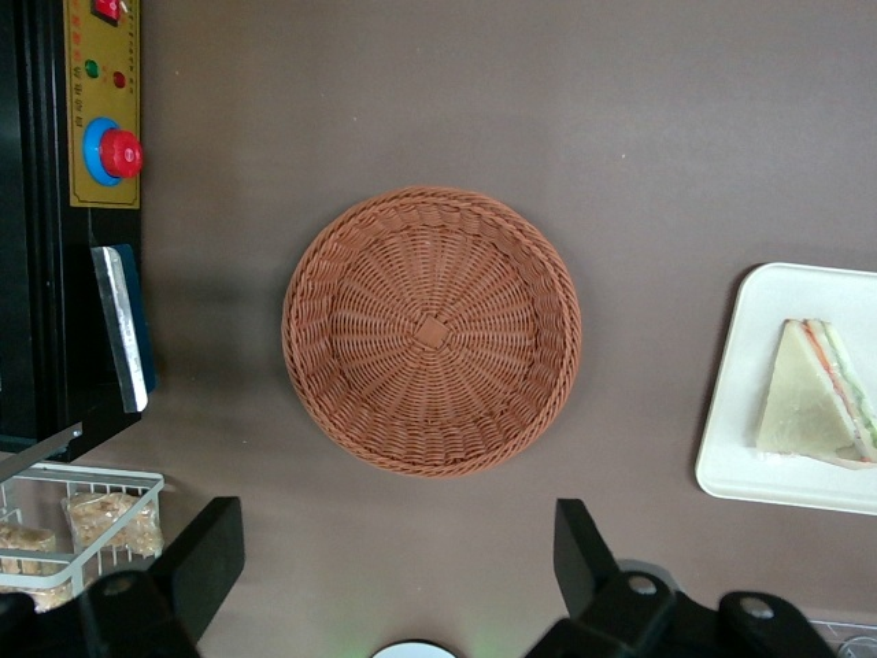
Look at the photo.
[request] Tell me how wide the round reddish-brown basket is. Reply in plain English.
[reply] The width across the round reddish-brown basket works out to 290 millimeters.
